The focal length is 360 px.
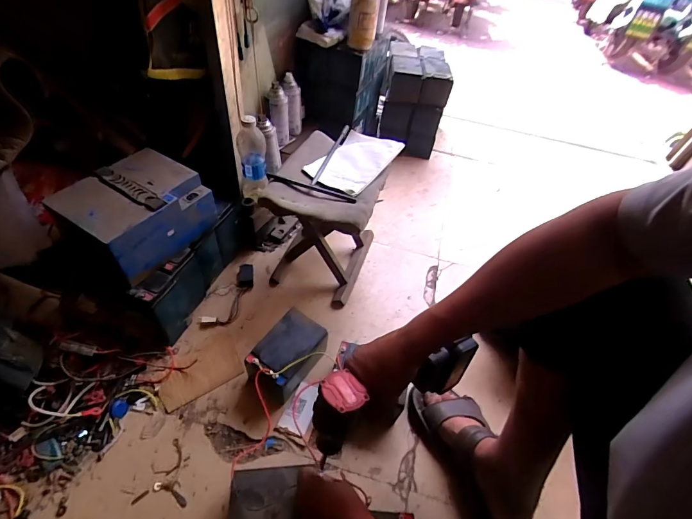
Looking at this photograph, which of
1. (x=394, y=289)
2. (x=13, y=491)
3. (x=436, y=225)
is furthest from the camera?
(x=436, y=225)

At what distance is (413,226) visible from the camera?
3.851ft

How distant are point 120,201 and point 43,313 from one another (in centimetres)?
27.8

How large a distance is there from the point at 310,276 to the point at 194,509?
544mm

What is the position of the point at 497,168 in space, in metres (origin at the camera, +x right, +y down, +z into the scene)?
(0.612, -0.367, 1.463)

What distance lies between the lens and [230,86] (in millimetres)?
811

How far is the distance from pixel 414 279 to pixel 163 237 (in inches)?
25.12

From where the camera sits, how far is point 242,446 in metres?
0.699

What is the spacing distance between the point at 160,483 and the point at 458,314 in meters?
0.609

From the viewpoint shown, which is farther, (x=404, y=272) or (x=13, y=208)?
(x=404, y=272)

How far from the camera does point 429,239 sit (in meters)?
1.130

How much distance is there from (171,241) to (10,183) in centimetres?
29.0

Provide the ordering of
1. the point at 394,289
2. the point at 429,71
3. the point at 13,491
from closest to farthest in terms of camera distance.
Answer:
1. the point at 13,491
2. the point at 394,289
3. the point at 429,71

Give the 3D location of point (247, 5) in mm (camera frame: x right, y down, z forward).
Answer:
(-203, -526, 751)

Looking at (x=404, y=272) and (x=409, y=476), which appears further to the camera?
(x=404, y=272)

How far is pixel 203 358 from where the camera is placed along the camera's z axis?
2.608 feet

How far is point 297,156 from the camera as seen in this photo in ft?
2.732

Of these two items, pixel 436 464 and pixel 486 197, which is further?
pixel 486 197

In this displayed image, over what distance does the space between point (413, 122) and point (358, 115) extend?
31.8 cm

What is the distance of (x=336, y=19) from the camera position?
1102 mm

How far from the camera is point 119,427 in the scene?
2.273ft

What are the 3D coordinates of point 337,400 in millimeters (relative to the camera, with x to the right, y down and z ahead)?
(-10, 170, 439)

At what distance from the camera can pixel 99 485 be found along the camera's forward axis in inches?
25.10
